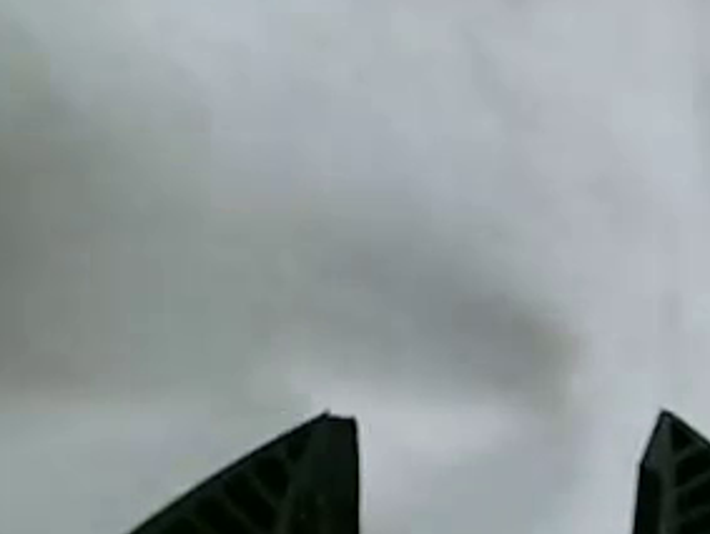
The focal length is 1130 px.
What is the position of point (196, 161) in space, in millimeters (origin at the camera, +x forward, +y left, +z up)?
(129, 18, 12)

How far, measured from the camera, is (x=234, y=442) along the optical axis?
149 mm

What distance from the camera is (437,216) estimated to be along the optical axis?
0.440 feet

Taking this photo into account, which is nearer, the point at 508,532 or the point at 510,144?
the point at 510,144

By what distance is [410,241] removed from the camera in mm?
136

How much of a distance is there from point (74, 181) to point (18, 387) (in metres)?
0.030

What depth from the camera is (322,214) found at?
0.133 meters

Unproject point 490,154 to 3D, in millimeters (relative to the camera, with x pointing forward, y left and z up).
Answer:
(130, -16, 13)

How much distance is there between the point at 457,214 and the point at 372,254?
0.45 inches

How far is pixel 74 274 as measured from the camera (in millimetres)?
136

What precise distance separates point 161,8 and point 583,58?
0.046 m

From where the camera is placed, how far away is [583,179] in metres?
0.132

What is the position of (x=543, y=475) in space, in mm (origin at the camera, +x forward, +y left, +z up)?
(155, -26, -29)

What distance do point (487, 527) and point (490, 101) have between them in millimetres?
65

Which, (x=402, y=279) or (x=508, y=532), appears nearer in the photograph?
(x=402, y=279)

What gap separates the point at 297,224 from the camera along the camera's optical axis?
133mm

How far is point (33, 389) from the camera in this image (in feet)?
0.474

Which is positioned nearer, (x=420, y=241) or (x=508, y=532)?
(x=420, y=241)

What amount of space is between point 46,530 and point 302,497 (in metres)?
0.053

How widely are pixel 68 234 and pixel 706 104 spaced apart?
0.245 feet

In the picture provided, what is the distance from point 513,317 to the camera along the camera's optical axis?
14.2cm
